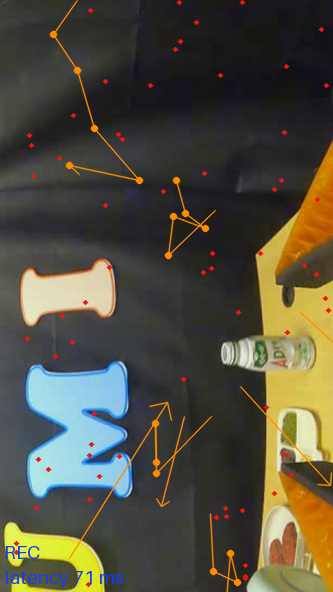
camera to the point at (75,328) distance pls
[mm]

The distance from the camera to the point at (75,328) is 937 millimeters.

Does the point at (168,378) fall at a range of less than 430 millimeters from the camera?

nope

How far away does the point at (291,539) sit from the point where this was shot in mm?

Relative to the camera, the point at (291,539) sits at a depth of 524 millimeters.

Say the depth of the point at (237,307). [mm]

From the lens, the point at (237,307) is about 983 millimeters away.

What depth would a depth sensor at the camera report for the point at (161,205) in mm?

The depth of the point at (161,205) is 1023 millimeters.

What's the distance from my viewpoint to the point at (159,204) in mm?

Measured from the camera, the point at (159,204) is 1023 millimeters away.

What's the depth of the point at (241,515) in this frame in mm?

The z-distance from the camera to the point at (241,515) is 780 millimeters.

